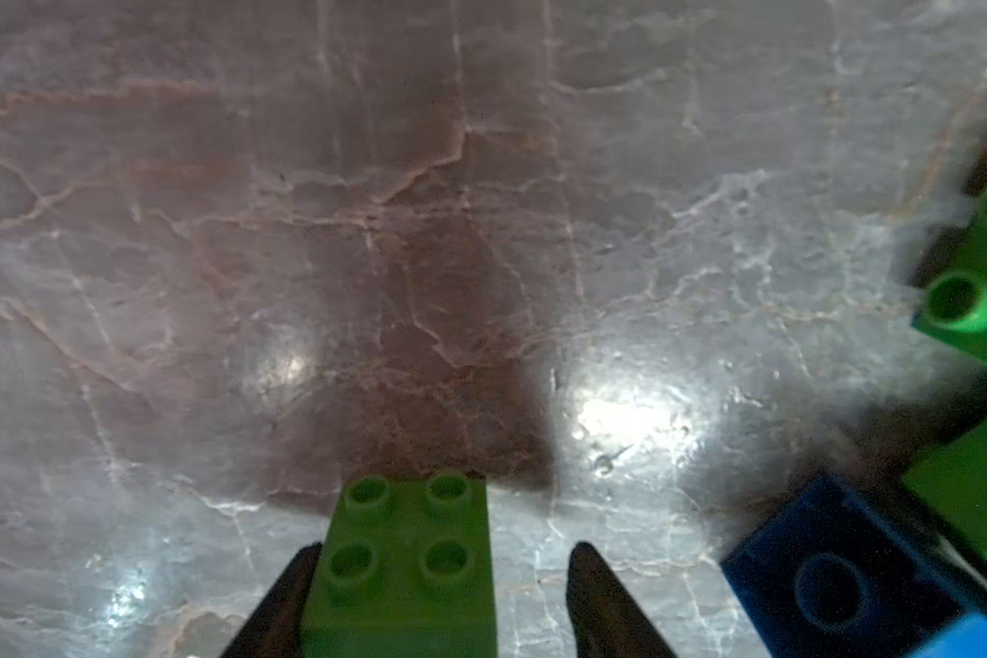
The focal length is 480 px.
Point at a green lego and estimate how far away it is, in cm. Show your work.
Position in the image: (397, 618)
Edges: (306, 605), (493, 597)
Size in pixels = √((493 - 306)² + (605 - 597)²) = 187 px
Real size ≈ 3.1 cm
Distance from the camera = focal length × real size / size in pixels = 480 × 3.1 / 187 = 8.0 cm
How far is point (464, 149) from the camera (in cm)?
8.1
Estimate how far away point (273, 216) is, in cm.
8.6
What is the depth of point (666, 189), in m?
0.082
